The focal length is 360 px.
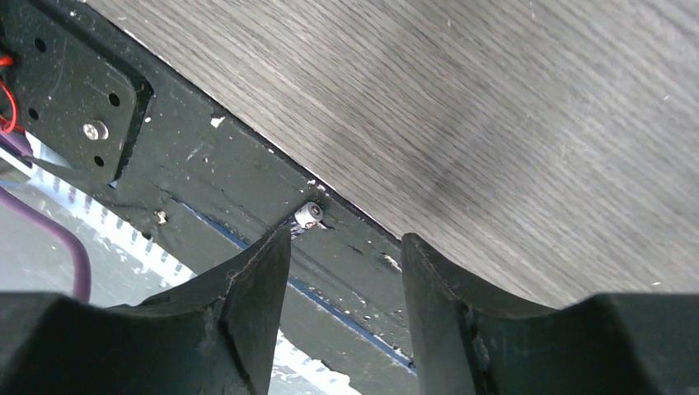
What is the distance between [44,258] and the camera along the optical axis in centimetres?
25.5

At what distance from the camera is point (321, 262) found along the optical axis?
187mm

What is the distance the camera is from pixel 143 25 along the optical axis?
154 millimetres

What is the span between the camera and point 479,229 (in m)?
0.155

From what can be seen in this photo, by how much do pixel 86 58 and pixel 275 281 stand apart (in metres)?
0.137

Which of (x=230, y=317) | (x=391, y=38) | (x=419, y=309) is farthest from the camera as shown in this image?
(x=391, y=38)

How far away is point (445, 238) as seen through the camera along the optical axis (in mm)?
161

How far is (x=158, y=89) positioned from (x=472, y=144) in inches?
5.64

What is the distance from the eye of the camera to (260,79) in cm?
15.1

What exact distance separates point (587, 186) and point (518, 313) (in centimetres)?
9.5

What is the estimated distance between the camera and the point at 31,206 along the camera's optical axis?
9.08 inches

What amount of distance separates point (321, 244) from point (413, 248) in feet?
0.234

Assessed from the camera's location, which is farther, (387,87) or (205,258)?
(205,258)

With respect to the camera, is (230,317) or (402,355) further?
(402,355)

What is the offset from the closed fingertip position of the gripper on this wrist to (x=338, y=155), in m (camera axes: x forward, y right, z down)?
(0.007, -0.003, -0.036)

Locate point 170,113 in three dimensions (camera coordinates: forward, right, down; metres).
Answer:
(0.170, -0.087, -0.041)

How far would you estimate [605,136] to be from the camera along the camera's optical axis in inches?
4.92

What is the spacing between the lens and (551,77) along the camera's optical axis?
0.122m

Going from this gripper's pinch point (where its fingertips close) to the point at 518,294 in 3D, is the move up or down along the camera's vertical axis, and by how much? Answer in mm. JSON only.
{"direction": "down", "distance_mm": 27}

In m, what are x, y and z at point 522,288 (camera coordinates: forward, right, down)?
(0.162, 0.078, 0.041)

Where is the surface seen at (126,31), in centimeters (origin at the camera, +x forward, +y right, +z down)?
(15.8, -10.1, -7.5)

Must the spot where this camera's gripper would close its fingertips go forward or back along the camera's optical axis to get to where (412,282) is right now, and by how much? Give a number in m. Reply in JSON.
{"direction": "back", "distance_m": 0.032}

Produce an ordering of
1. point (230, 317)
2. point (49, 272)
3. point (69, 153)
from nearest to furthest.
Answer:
point (230, 317) < point (69, 153) < point (49, 272)

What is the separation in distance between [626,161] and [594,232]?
0.100 ft

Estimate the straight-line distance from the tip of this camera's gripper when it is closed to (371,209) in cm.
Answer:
2.3

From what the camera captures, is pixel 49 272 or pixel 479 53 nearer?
pixel 479 53

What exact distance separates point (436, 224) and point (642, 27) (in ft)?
0.318
